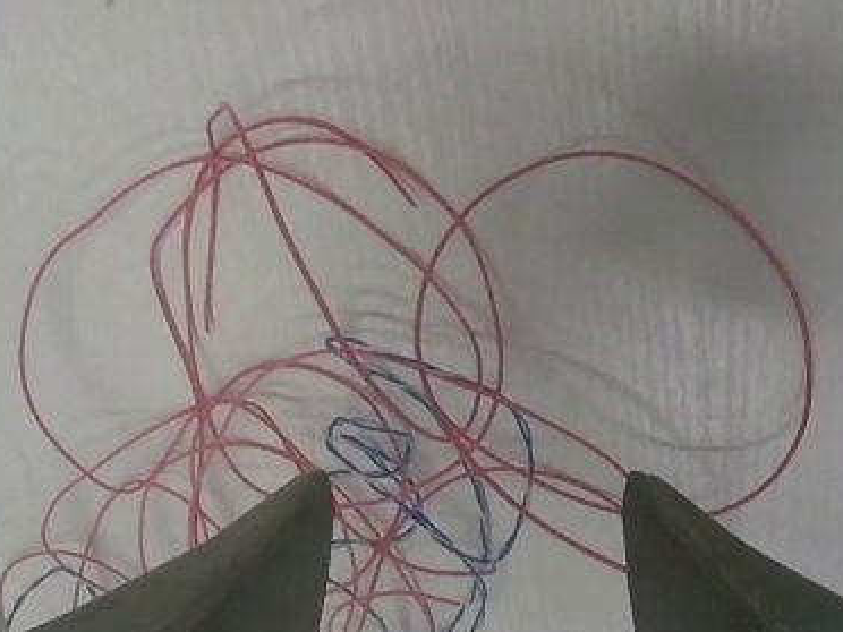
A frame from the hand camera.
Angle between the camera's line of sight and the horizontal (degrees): 59
